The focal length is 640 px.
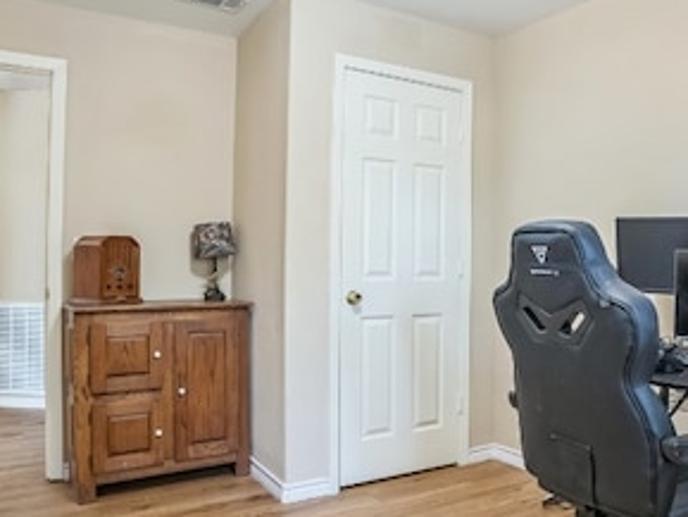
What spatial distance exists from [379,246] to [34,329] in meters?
3.53

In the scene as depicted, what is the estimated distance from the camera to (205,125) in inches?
157

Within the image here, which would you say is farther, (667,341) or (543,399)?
(667,341)

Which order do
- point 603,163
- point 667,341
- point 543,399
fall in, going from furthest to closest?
point 603,163 > point 667,341 > point 543,399

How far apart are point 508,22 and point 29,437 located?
4.00 metres

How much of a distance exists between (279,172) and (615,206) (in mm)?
1671

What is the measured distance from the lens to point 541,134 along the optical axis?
3471 millimetres

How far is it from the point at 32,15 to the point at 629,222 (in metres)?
3.14

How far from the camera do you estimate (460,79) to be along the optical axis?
369 cm

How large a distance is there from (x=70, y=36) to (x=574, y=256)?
3.09m

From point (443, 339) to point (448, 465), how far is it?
0.73 m

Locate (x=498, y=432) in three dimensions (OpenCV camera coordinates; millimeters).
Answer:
(938, 1039, 3711)

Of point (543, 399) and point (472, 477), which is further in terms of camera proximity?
point (472, 477)

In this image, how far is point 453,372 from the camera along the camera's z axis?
364 cm

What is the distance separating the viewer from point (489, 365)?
374 cm

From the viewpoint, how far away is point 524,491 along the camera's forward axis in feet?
10.4

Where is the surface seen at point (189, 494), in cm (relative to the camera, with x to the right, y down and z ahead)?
(-74, 118, 335)

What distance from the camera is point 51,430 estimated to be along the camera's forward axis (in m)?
3.68

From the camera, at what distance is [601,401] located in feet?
5.35

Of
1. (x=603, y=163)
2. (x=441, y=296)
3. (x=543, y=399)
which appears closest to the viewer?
(x=543, y=399)

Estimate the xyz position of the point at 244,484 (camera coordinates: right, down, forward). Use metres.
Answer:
(-0.50, 1.19, 3.47)

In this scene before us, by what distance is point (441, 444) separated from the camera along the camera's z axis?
360 cm
